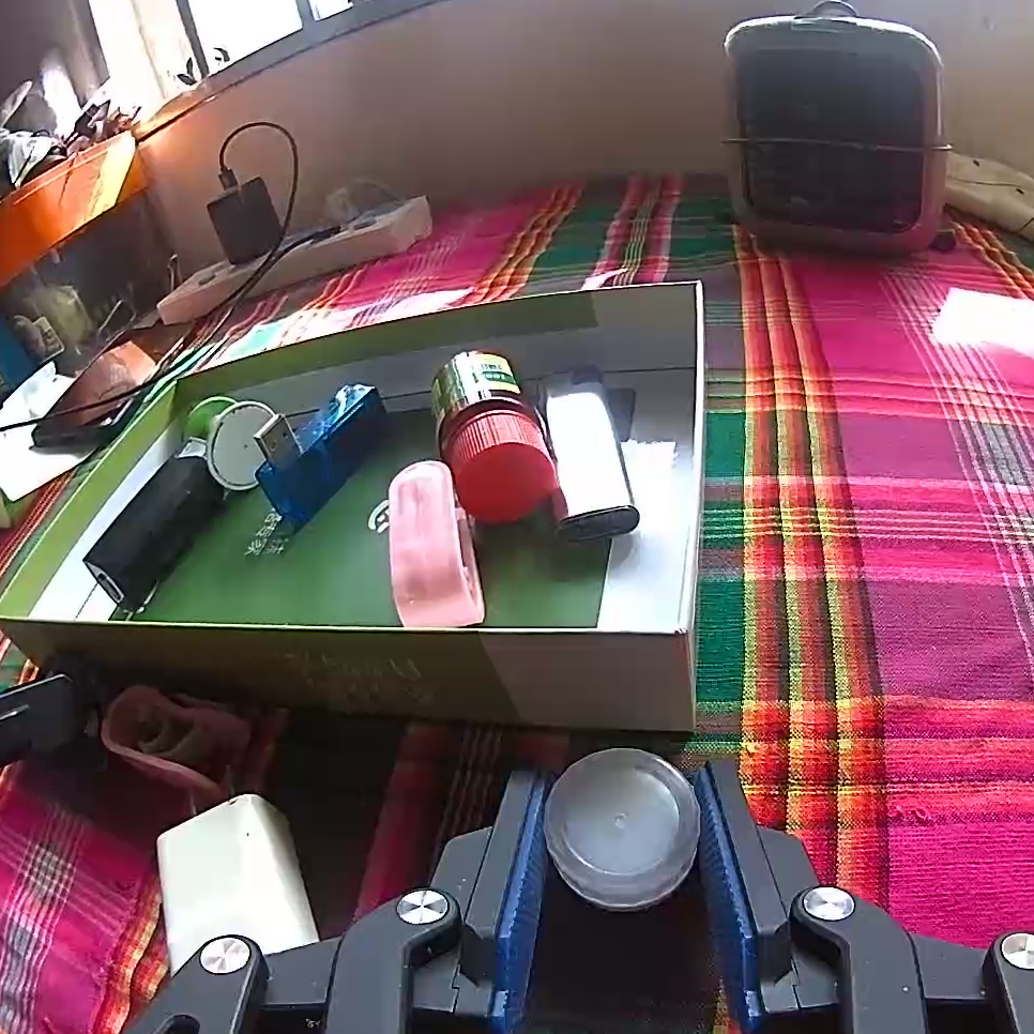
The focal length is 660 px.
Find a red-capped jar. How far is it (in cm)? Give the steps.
Position in the image: (491, 440)
Edges: (441, 453), (537, 419)
Size in pixels = √((537 − 441)² + (453 − 419)²) = 102 px
Real size ≈ 2.8 cm
Distance = focal length × real size ÷ size in pixels = 660 × 2.8 ÷ 102 = 18.1 cm
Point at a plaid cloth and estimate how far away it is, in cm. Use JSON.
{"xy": [1027, 648], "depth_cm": 13.8}
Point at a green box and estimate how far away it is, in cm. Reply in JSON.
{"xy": [587, 638], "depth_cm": 11.7}
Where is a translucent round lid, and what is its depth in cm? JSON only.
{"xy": [622, 817], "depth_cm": 11.4}
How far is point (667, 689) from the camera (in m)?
0.127
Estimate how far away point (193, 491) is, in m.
0.205
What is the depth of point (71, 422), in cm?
30.2
